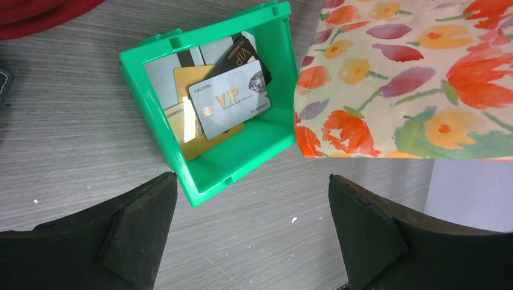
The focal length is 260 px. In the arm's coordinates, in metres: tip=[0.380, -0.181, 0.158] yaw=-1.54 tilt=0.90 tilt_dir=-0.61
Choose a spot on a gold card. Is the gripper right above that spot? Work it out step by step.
Gold card: pixel (195, 143)
Spot straight below the gripper: (176, 146)
Error right in the picture ~ 0.018 m
Error up in the picture ~ 0.001 m
Picture right, in the arm's axes = (cos(yaw), sin(yaw)) = (cos(-1.54), sin(-1.54)) = (0.031, -1.000)
Picture up, in the arm's axes = (-sin(yaw), cos(yaw)) = (1.000, 0.031)
Move = error right * picture right + error up * picture up = 0.018 * (0.031, -1.000) + 0.001 * (1.000, 0.031) = (0.002, -0.018) m
Goal = tip + move = (0.380, -0.181) + (0.002, -0.018) = (0.382, -0.199) m
Length of the move = sqrt(0.002**2 + (-0.018)**2) = 0.018 m
Lined up (within 0.02 m)? 0.018 < 0.02, so yes
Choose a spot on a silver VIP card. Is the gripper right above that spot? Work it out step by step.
Silver VIP card: pixel (230, 99)
Spot straight below the gripper: (176, 146)
Error right in the picture ~ 0.055 m
Error up in the picture ~ 0.043 m
Picture right, in the arm's axes = (cos(yaw), sin(yaw)) = (cos(-1.54), sin(-1.54)) = (0.031, -1.000)
Picture up, in the arm's axes = (-sin(yaw), cos(yaw)) = (1.000, 0.031)
Move = error right * picture right + error up * picture up = 0.055 * (0.031, -1.000) + 0.043 * (1.000, 0.031) = (0.045, -0.054) m
Goal = tip + move = (0.380, -0.181) + (0.045, -0.054) = (0.425, -0.235) m
Length of the move = sqrt(0.045**2 + (-0.054)**2) = 0.070 m
Lined up (within 0.02 m)? 0.070 >= 0.02, so no
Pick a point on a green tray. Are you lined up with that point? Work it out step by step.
Green tray: pixel (207, 174)
Spot straight below the gripper: (176, 146)
Error right in the picture ~ 0.011 m
Error up in the picture ~ -0.019 m
Picture right, in the arm's axes = (cos(yaw), sin(yaw)) = (cos(-1.54), sin(-1.54)) = (0.031, -1.000)
Picture up, in the arm's axes = (-sin(yaw), cos(yaw)) = (1.000, 0.031)
Move = error right * picture right + error up * picture up = 0.011 * (0.031, -1.000) + (-0.019) * (1.000, 0.031) = (-0.019, -0.012) m
Goal = tip + move = (0.380, -0.181) + (-0.019, -0.012) = (0.361, -0.193) m
Length of the move = sqrt((-0.019)**2 + (-0.012)**2) = 0.022 m
Lined up (within 0.02 m)? 0.022 >= 0.02, so no
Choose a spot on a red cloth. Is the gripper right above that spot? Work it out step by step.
Red cloth: pixel (29, 16)
Spot straight below the gripper: (176, 146)
Error right in the picture ~ -0.092 m
Error up in the picture ~ 0.096 m
Picture right, in the arm's axes = (cos(yaw), sin(yaw)) = (cos(-1.54), sin(-1.54)) = (0.031, -1.000)
Picture up, in the arm's axes = (-sin(yaw), cos(yaw)) = (1.000, 0.031)
Move = error right * picture right + error up * picture up = -0.092 * (0.031, -1.000) + 0.096 * (1.000, 0.031) = (0.093, 0.095) m
Goal = tip + move = (0.380, -0.181) + (0.093, 0.095) = (0.473, -0.086) m
Length of the move = sqrt(0.093**2 + 0.095**2) = 0.133 m
Lined up (within 0.02 m)? 0.133 >= 0.02, so no
